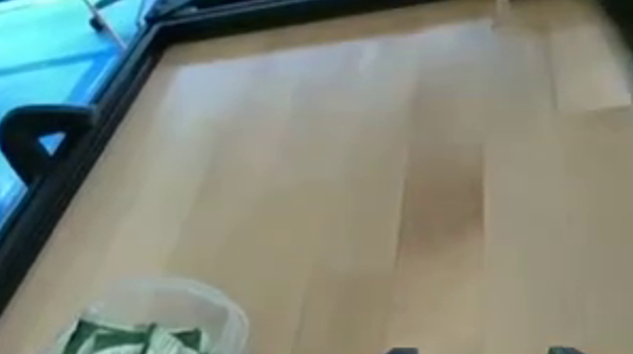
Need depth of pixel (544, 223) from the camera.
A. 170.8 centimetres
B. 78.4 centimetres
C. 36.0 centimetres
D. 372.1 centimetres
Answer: C. 36.0 centimetres
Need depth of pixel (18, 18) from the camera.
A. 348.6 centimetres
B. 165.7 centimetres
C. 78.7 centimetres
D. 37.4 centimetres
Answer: A. 348.6 centimetres
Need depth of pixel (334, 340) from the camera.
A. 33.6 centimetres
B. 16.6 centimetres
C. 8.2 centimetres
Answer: A. 33.6 centimetres
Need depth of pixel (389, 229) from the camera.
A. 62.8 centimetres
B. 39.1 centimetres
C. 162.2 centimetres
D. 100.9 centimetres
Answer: B. 39.1 centimetres
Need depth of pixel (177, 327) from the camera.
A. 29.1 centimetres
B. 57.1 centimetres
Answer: A. 29.1 centimetres
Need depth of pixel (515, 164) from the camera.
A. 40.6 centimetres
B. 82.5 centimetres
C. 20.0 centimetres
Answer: A. 40.6 centimetres
